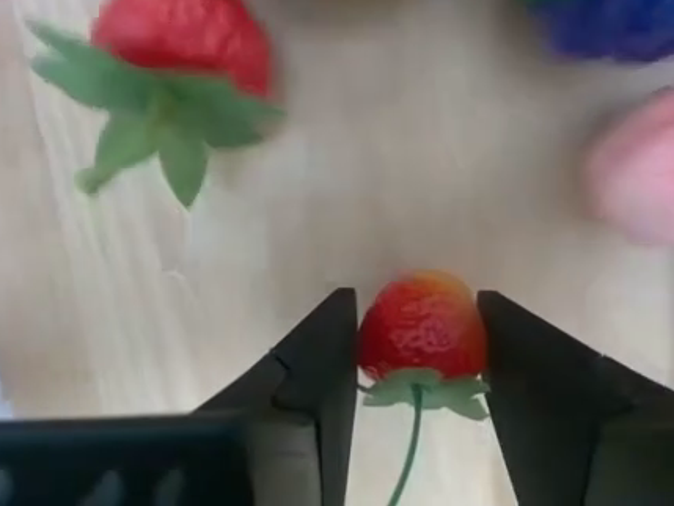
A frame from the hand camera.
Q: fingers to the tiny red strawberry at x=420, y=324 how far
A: about 0.7 in
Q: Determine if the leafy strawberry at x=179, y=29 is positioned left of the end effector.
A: yes
